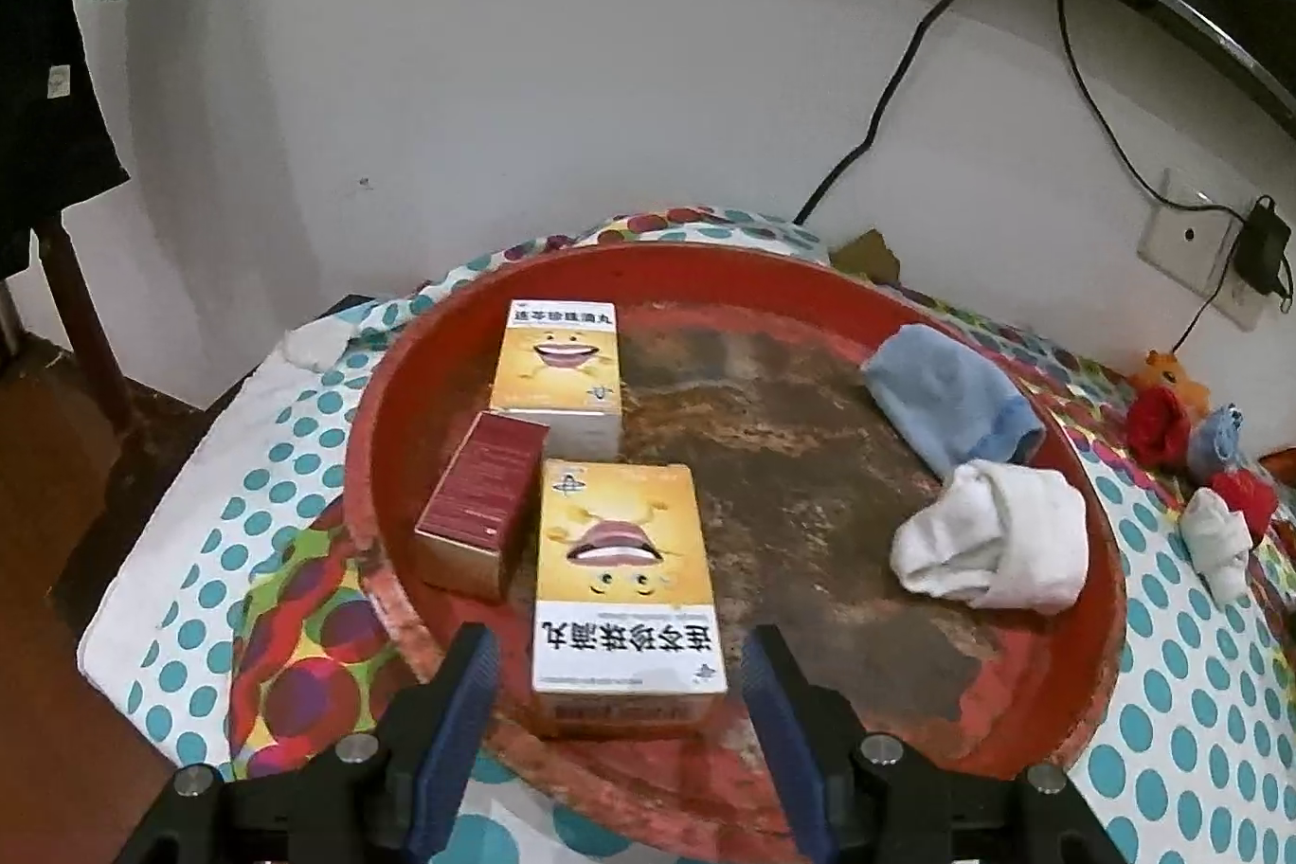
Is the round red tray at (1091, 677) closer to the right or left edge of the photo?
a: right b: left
a
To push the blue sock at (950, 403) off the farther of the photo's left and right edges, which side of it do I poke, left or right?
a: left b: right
b
